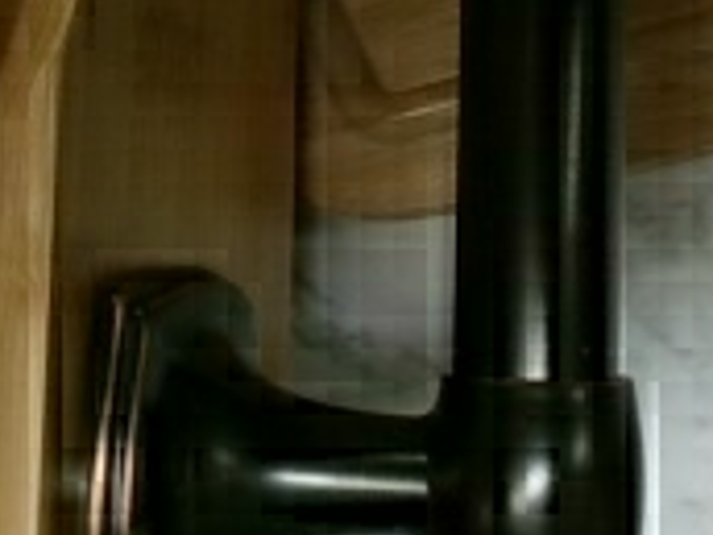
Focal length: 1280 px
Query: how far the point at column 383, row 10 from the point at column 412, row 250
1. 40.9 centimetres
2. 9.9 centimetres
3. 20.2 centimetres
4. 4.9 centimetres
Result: 4. 4.9 centimetres
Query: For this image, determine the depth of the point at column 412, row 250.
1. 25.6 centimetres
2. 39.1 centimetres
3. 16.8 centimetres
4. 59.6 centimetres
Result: 1. 25.6 centimetres
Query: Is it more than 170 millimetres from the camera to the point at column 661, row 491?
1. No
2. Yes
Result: 2. Yes
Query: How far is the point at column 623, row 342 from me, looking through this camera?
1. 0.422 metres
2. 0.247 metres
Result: 2. 0.247 metres
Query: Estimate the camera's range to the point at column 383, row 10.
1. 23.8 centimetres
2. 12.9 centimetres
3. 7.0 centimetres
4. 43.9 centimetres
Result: 1. 23.8 centimetres
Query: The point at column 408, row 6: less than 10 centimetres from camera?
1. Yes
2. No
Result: 2. No
